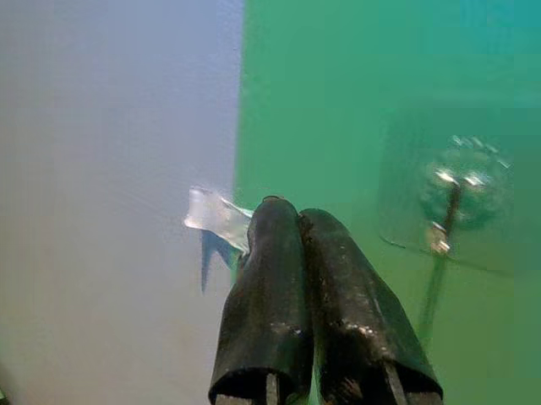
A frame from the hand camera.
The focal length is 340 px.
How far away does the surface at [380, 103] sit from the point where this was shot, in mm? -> 121mm
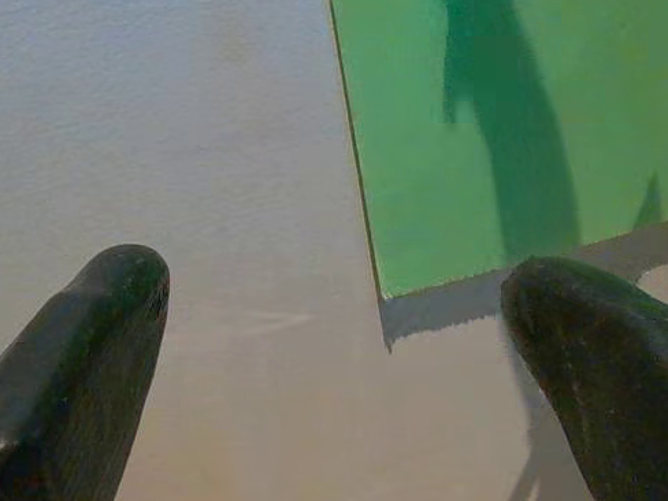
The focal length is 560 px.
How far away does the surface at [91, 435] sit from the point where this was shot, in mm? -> 68mm
